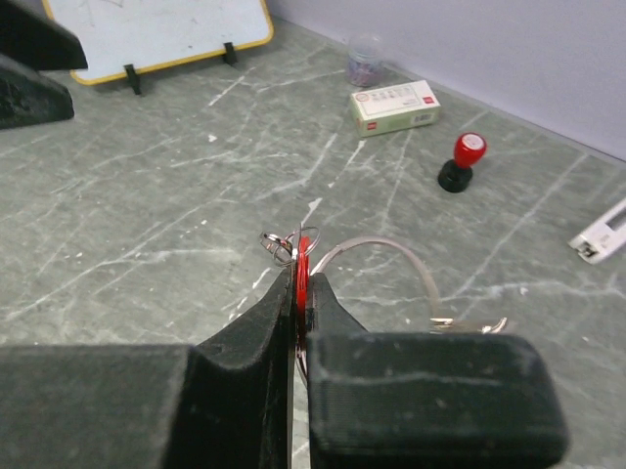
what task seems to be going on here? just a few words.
gripping a thin item with metal rings
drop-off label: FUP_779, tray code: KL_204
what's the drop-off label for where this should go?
the drop-off label is FUP_779.
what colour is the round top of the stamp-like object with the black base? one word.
red
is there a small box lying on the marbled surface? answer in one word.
yes
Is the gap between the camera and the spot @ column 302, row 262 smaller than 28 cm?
yes
